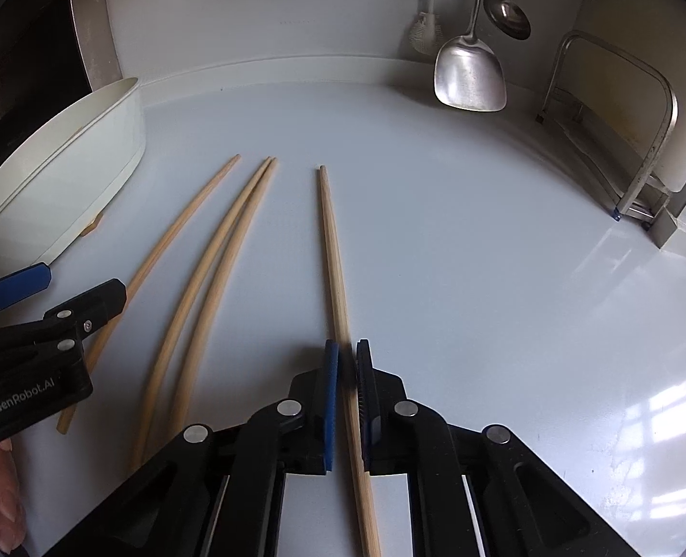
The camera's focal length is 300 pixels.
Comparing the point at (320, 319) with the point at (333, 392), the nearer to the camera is the point at (333, 392).
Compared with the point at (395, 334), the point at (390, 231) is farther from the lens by 4 centimetres.
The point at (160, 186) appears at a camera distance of 20 centimetres.
